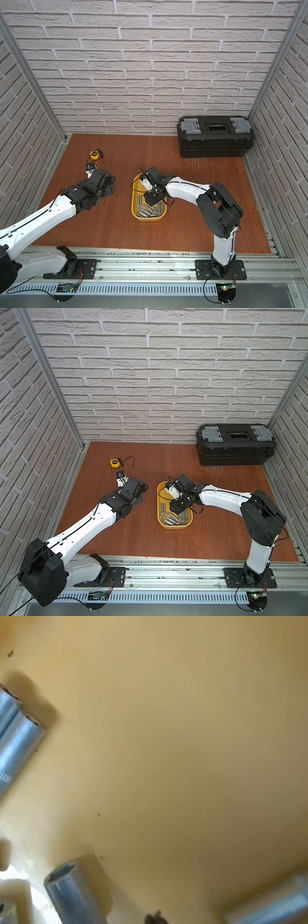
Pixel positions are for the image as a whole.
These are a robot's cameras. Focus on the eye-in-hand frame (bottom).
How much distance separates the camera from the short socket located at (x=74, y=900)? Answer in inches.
The range from the camera to the short socket located at (x=74, y=900) is 4.5in.

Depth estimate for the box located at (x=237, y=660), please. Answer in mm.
The estimated depth of the box located at (x=237, y=660) from the camera is 117mm.

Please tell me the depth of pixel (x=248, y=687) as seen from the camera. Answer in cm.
From the viewpoint of this photo, pixel (x=248, y=687) is 11.9cm away.

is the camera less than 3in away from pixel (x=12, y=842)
nope

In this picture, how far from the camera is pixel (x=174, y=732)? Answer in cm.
The depth of pixel (x=174, y=732) is 11.9cm.

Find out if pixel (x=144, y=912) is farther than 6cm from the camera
yep

